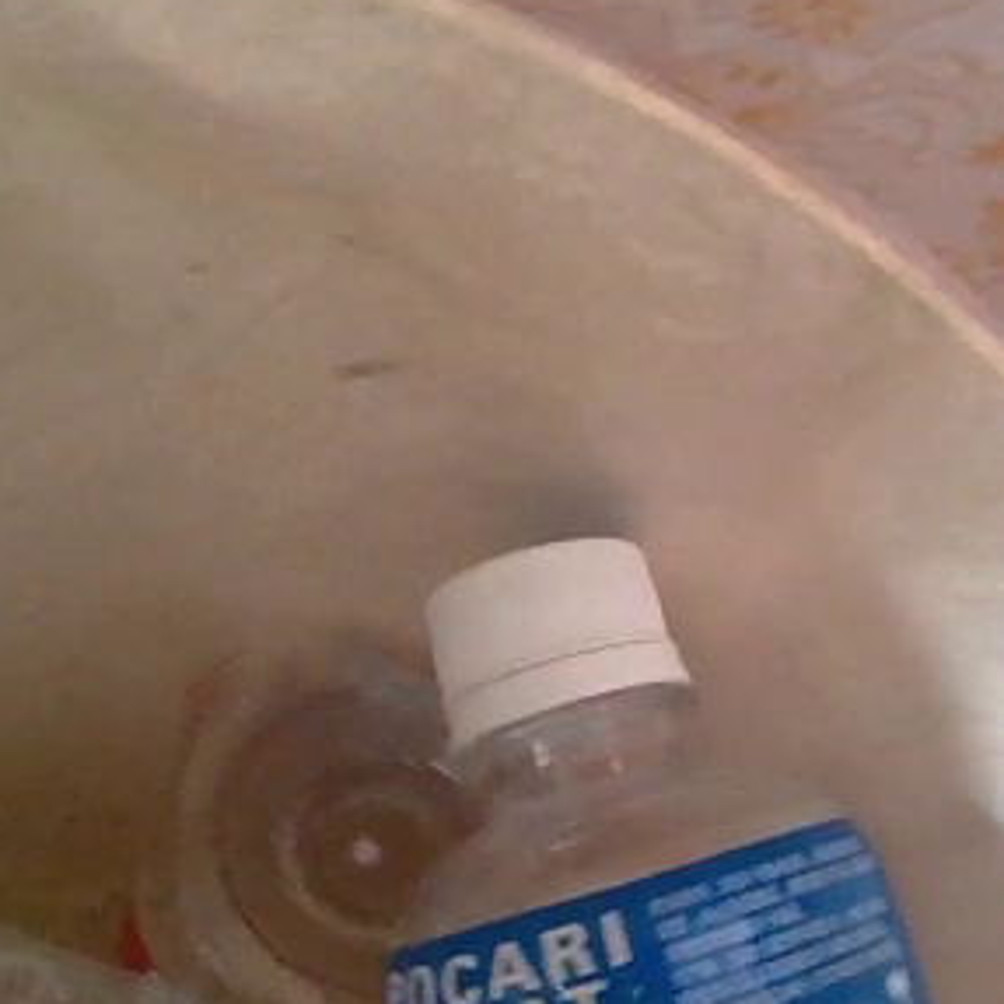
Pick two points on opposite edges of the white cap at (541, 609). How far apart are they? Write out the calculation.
Actual size ≈ 2.0 cm
Edge pixels: (525, 550), (568, 701)
Apparent size = √((568 − 525)² + (701 − 550)²) = 157 px
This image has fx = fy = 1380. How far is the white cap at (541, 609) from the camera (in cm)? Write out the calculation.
Distance = focal length × actual size ÷ apparent size = 1380 × 2.0 ÷ 157 = 17.6 cm
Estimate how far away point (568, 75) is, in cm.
12.2
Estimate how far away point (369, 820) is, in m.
0.207
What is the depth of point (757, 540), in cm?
17.7
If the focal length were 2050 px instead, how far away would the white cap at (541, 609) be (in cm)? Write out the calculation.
Distance = focal length × actual size ÷ apparent size = 2050 × 2.0 ÷ 157 = 26.1 cm
